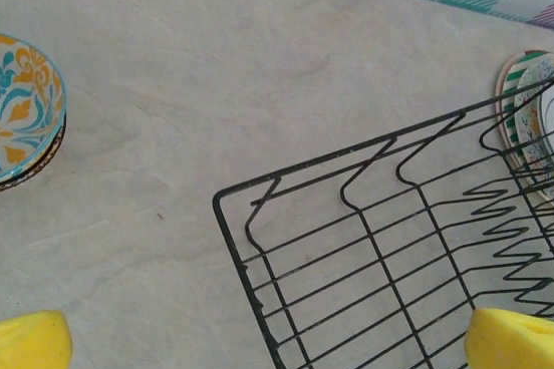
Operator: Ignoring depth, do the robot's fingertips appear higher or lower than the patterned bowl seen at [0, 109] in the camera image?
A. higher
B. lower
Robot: B
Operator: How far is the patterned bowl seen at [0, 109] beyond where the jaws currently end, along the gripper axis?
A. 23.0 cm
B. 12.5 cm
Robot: A
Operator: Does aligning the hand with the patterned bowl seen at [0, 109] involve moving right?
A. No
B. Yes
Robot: A
